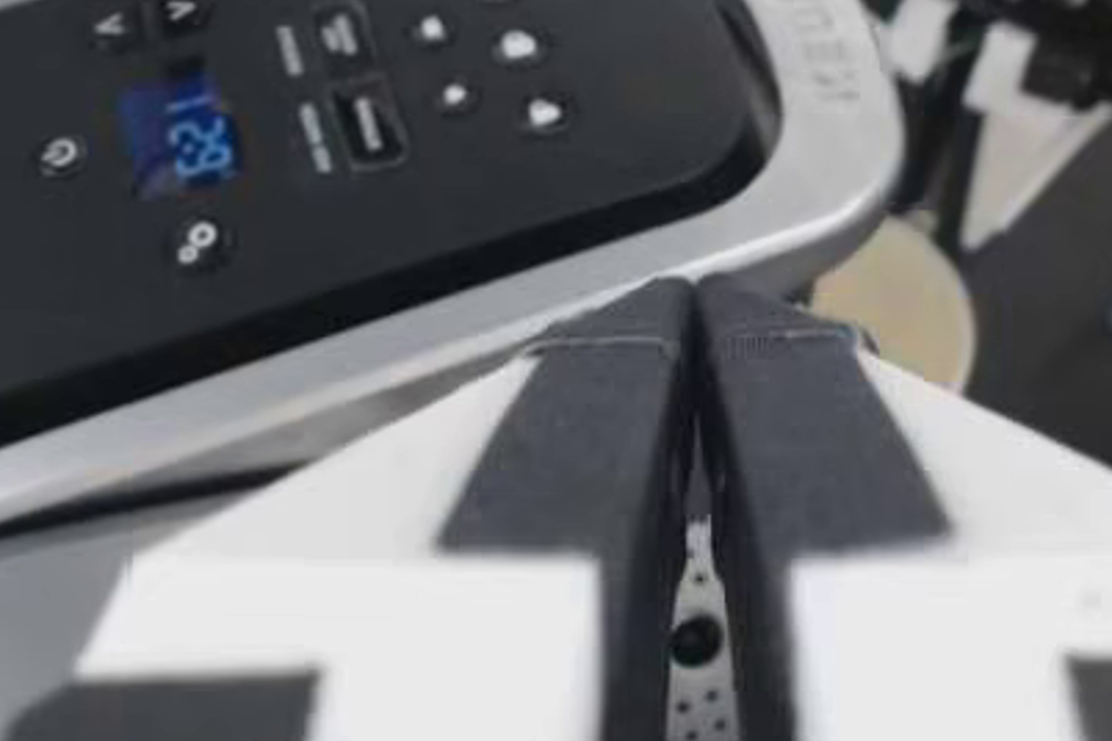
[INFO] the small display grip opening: 2 centimeters
